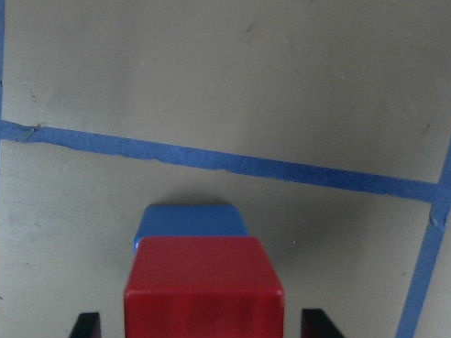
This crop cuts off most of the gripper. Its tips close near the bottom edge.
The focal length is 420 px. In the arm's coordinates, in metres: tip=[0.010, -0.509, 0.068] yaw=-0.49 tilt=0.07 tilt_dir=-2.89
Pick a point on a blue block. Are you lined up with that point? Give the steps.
Blue block: pixel (162, 220)
Going straight down, the gripper lands at: (199, 331)
Offset right in the picture ≈ -0.016 m
Offset up in the picture ≈ 0.031 m
Picture right, in the arm's axes = (cos(yaw), sin(yaw)) = (cos(-0.49), sin(-0.49)) = (0.882, -0.471)
Picture up, in the arm's axes = (-sin(yaw), cos(yaw)) = (0.471, 0.882)
Move = offset right × picture right + offset up × picture up = -0.016 × (0.882, -0.471) + 0.031 × (0.471, 0.882) = (0.000, 0.035) m
Goal = tip + move = (0.010, -0.509) + (0.000, 0.035) = (0.010, -0.474) m
Distance to move = √(0.000² + 0.035²) = 0.035 m
Lined up (within 0.02 m)? 0.035 ≥ 0.02, so no
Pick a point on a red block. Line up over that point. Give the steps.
Red block: pixel (205, 296)
Going straight down, the gripper lands at: (199, 331)
Offset right in the picture ≈ 0.001 m
Offset up in the picture ≈ 0.026 m
Picture right, in the arm's axes = (cos(yaw), sin(yaw)) = (cos(-0.49), sin(-0.49)) = (0.882, -0.471)
Picture up, in the arm's axes = (-sin(yaw), cos(yaw)) = (0.471, 0.882)
Move = offset right × picture right + offset up × picture up = 0.001 × (0.882, -0.471) + 0.026 × (0.471, 0.882) = (0.013, 0.022) m
Goal = tip + move = (0.010, -0.509) + (0.013, 0.022) = (0.023, -0.487) m
Distance to move = √(0.013² + 0.022²) = 0.026 m
Lined up before the move (within 0.02 m)? 0.026 ≥ 0.02, so no
